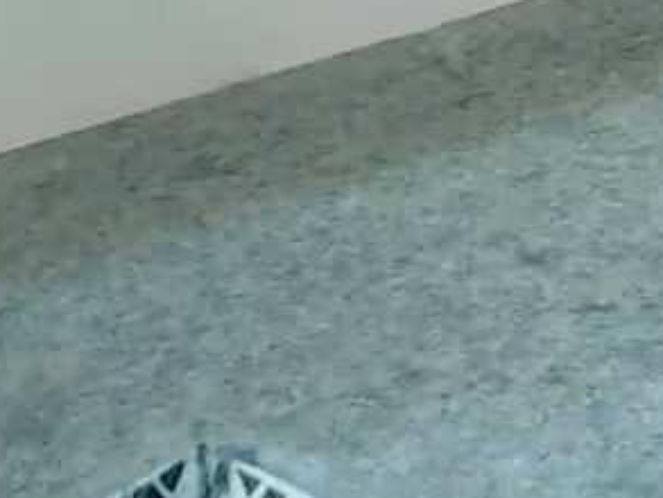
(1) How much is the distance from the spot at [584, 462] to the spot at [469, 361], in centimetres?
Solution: 5.0 centimetres
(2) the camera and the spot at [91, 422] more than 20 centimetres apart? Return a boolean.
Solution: True
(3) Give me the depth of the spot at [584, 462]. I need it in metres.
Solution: 0.270 metres
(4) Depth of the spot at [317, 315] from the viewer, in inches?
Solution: 13.2 inches
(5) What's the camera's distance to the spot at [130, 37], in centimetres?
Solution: 45.3 centimetres
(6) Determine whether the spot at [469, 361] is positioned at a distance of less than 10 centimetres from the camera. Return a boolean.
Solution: False
